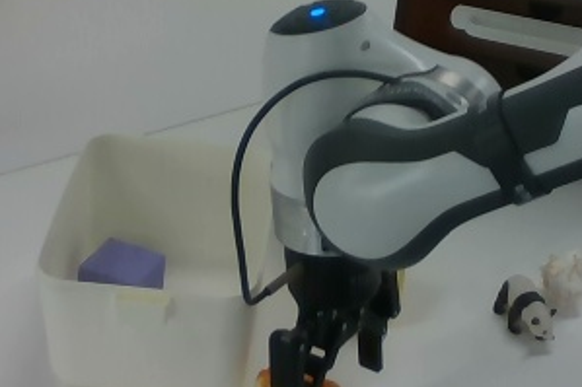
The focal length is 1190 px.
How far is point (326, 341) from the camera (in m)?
0.933
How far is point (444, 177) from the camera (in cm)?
69.7
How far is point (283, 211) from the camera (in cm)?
87.2
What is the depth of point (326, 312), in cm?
92.0
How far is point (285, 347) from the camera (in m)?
0.903
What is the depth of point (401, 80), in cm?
78.7
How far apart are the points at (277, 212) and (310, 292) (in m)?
0.070
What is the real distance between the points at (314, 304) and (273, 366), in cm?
5.9
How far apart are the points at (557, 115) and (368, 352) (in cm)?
41.5
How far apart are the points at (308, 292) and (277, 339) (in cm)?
4.3
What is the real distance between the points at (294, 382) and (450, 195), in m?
0.272
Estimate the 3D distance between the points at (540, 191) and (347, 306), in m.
0.263
